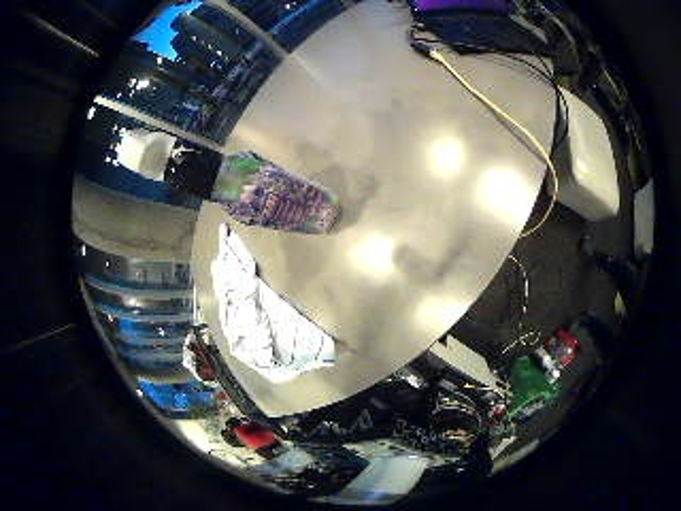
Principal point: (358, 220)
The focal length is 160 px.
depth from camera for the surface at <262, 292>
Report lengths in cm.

Approx. 28.3 centimetres.

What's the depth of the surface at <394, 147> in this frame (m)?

Approx. 0.220 metres.

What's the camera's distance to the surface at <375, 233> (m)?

Approx. 0.210 metres.

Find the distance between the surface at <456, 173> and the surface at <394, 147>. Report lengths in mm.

Approx. 93 millimetres.

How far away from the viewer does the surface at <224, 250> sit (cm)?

Approx. 32.5 centimetres.

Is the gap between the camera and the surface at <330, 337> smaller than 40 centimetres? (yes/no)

Yes.

